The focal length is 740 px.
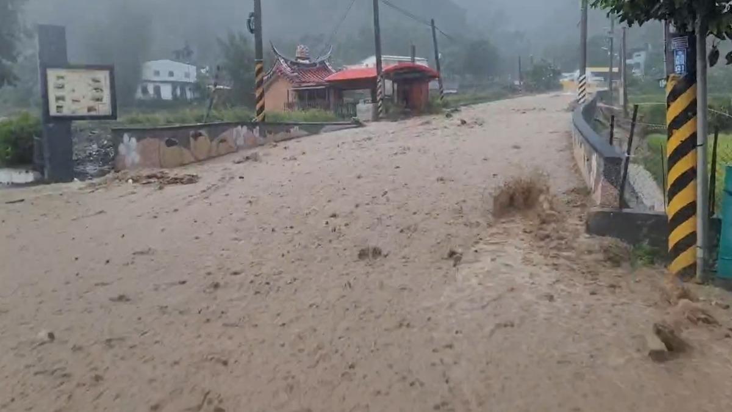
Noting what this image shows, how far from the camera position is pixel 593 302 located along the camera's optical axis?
559 centimetres

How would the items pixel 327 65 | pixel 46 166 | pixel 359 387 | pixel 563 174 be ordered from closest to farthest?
1. pixel 359 387
2. pixel 563 174
3. pixel 46 166
4. pixel 327 65

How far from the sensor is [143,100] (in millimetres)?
49469

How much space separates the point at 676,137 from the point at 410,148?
9054 millimetres

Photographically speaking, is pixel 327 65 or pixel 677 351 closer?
pixel 677 351

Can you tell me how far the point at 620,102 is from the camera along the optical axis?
36.8m

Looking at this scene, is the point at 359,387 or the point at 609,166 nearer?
the point at 359,387

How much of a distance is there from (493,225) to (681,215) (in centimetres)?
210

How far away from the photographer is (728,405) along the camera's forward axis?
4.01 meters

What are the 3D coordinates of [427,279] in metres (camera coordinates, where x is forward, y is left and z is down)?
(6.25, -0.51, 0.62)

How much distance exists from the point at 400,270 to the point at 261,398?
8.44ft

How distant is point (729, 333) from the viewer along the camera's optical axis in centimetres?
502

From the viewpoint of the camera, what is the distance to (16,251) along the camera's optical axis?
812 centimetres

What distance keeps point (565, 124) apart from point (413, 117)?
391 inches

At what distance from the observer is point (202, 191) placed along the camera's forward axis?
37.7ft

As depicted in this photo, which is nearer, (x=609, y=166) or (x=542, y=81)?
(x=609, y=166)

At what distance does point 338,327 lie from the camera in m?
5.28

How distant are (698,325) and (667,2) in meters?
2.40

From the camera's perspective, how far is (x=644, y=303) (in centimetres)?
557

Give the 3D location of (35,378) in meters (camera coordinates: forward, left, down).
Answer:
(4.53, 2.02, 1.05)

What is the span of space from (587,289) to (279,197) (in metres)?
5.40

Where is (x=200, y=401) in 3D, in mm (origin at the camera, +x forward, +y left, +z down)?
(4180, 930, 1096)

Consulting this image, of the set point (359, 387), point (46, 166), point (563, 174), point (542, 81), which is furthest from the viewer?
point (542, 81)
